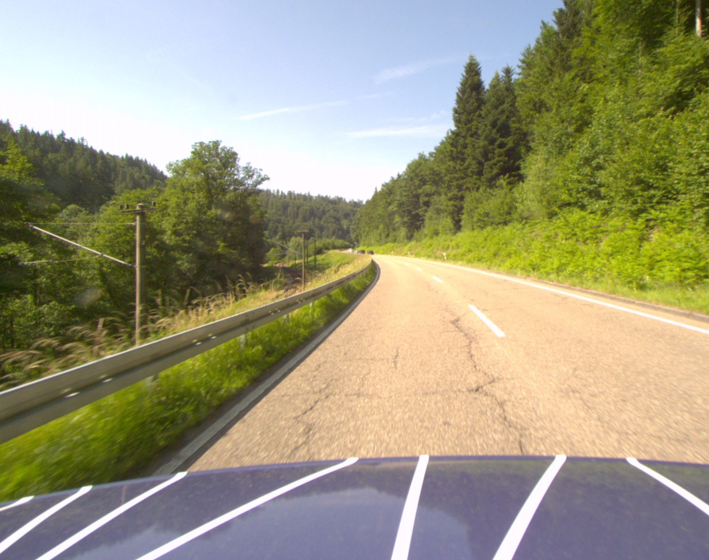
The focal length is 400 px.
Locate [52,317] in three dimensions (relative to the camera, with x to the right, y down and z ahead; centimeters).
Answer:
(-2292, 271, 3667)

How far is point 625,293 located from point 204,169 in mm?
78813

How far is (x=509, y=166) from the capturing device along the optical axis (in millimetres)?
46116

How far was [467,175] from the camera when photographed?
1971 inches

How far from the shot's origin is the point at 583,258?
16.4m

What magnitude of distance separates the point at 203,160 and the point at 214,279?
25137 mm

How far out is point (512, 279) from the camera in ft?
64.5

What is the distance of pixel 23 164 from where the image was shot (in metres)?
37.0

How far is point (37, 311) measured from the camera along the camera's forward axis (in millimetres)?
35526

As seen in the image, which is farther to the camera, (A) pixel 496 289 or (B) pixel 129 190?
(B) pixel 129 190

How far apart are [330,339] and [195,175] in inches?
3227

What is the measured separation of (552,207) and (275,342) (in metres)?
22.4

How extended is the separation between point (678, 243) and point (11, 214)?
3520cm

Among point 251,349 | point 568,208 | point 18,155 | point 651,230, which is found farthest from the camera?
point 18,155

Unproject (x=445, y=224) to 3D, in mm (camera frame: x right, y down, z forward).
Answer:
(14814, -8737, 61719)

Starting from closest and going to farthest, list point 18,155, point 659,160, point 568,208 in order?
point 659,160, point 568,208, point 18,155

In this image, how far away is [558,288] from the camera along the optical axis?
13.8 metres

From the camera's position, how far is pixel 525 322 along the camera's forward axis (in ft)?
27.8

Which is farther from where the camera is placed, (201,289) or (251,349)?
(201,289)

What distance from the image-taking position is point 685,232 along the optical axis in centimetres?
1242

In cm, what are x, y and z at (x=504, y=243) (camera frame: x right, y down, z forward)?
(964, -226, 2429)

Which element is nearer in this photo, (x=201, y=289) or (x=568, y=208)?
(x=568, y=208)

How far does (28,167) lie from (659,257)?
145 ft
